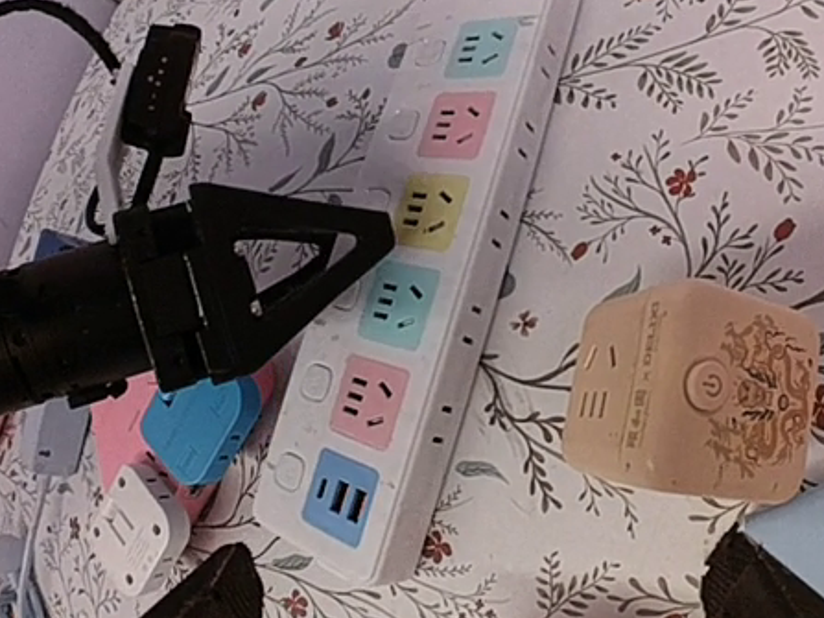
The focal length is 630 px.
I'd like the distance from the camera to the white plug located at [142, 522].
27.4 cm
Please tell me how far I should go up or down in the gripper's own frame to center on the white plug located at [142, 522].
15.4 cm down
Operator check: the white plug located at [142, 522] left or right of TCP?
left
